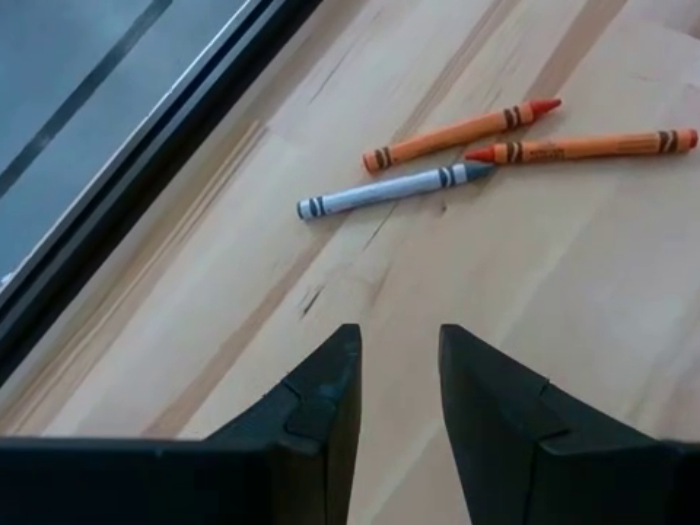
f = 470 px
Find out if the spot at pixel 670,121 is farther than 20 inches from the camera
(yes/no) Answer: No
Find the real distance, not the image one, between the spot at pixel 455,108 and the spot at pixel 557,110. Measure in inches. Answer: 1.8 inches
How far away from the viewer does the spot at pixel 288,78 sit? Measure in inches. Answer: 10.1 inches
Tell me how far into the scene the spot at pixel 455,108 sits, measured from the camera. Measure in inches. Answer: 8.9 inches
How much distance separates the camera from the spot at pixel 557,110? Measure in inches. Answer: 8.4 inches
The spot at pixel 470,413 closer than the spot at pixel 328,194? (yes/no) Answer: Yes
